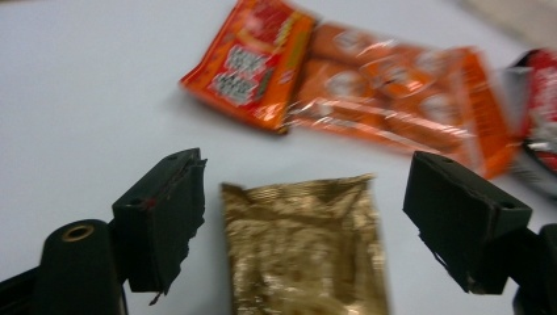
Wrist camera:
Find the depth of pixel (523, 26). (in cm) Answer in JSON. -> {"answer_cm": 37.0}
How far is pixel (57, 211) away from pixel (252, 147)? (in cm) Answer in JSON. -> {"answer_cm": 12.4}
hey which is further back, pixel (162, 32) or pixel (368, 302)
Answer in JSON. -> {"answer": "pixel (162, 32)"}
